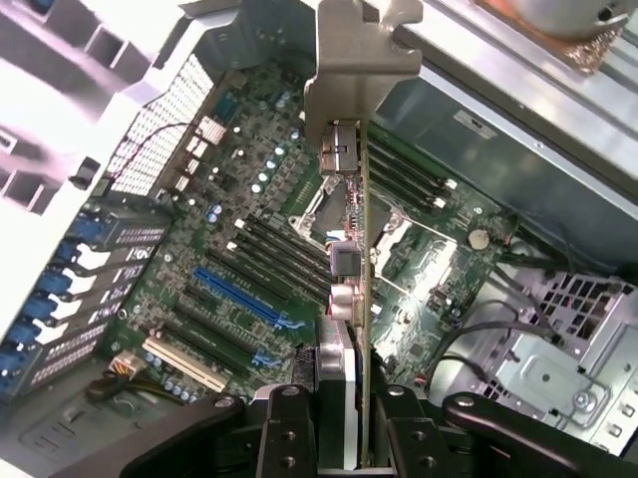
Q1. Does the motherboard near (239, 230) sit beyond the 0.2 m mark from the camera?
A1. Yes.

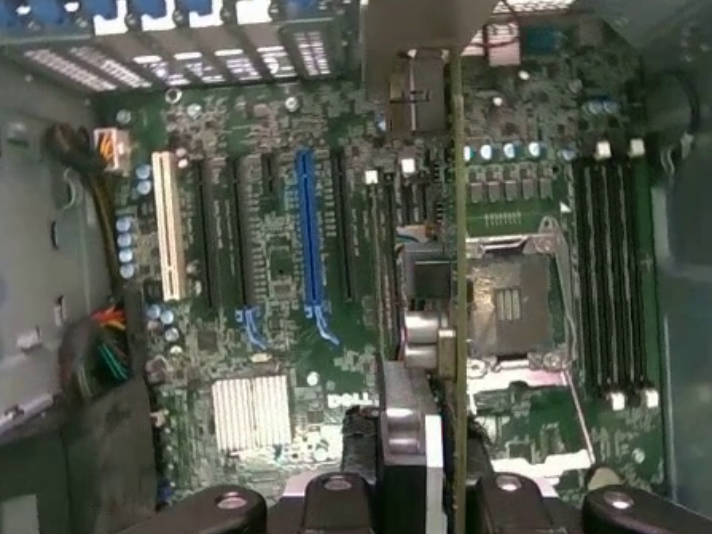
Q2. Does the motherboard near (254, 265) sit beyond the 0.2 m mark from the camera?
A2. Yes.

